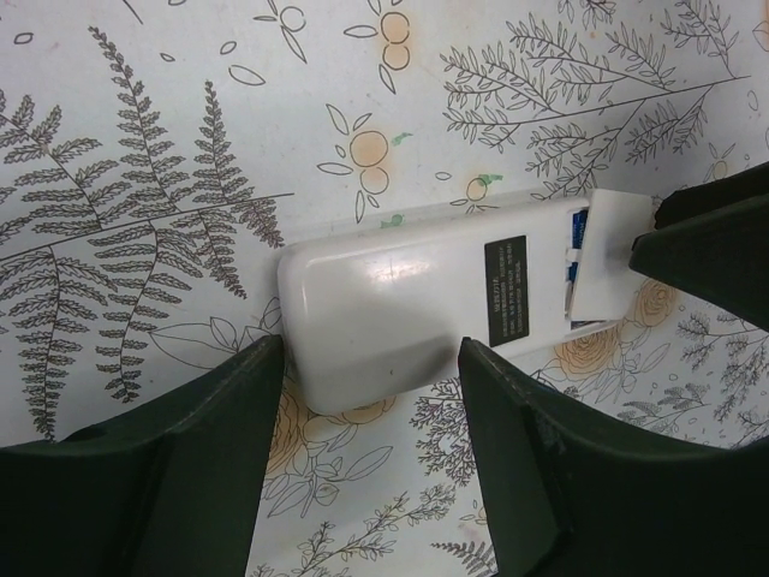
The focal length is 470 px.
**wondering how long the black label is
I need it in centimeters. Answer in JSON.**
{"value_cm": 3.7}

